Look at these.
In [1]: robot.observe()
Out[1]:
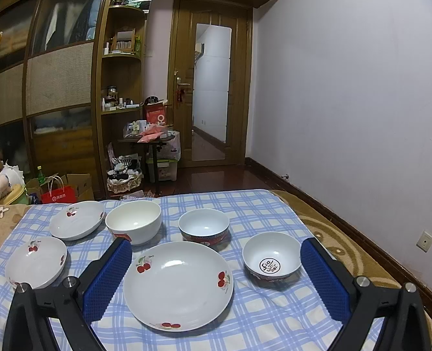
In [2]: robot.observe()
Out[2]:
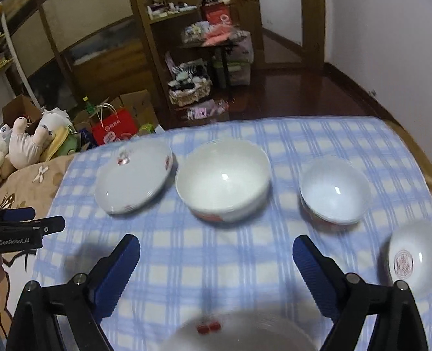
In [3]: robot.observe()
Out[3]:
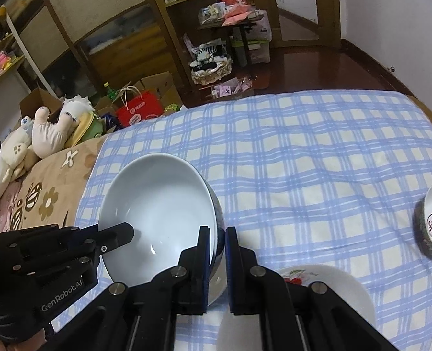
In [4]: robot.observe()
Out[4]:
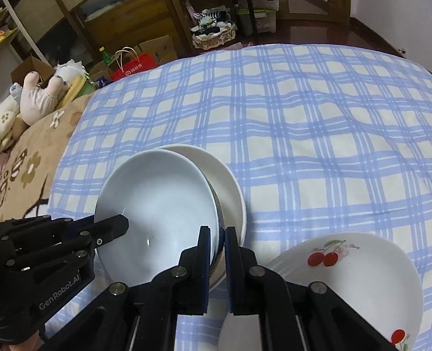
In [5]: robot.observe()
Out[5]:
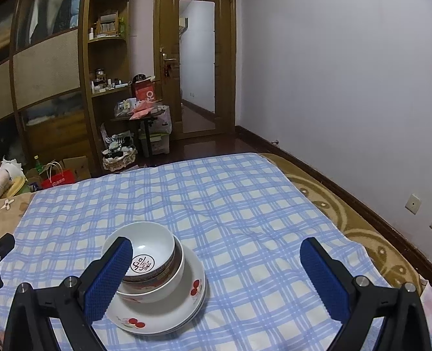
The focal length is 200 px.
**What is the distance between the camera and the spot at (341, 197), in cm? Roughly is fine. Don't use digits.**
one hundred seventeen centimetres

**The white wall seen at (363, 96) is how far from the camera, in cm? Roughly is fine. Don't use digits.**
eighty-eight centimetres

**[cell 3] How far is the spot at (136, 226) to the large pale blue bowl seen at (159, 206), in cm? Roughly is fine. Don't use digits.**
three centimetres

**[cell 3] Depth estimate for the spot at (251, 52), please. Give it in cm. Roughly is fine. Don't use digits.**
one hundred thirty centimetres

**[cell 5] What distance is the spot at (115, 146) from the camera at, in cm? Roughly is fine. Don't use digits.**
one hundred forty centimetres

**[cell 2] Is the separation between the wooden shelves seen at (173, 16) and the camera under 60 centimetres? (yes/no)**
no

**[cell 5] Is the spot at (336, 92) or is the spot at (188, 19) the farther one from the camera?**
the spot at (188, 19)

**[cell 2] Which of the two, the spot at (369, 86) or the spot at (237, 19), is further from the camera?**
the spot at (237, 19)

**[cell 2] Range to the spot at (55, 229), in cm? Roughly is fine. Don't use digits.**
seventeen centimetres

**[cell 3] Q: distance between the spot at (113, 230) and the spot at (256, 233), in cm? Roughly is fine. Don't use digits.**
nineteen centimetres

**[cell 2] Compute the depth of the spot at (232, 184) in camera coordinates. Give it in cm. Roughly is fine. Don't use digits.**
thirty-two centimetres

